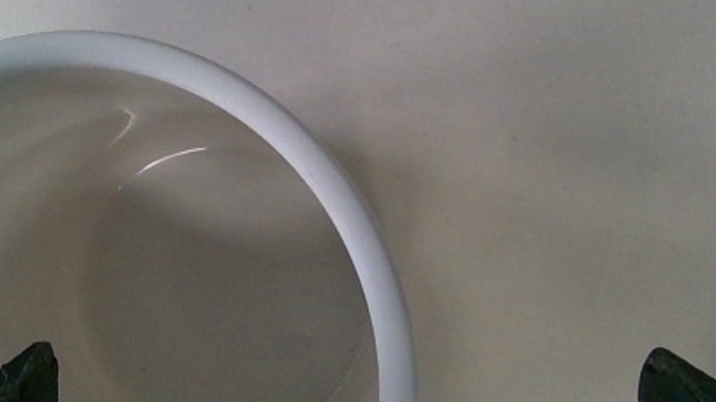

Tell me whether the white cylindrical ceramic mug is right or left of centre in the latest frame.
left
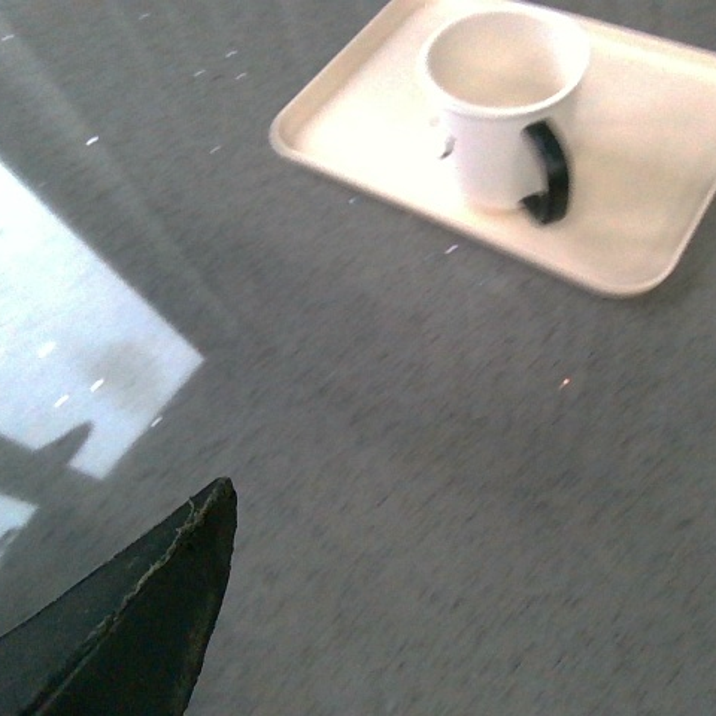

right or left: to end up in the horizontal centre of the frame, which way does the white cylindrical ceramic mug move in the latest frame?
left
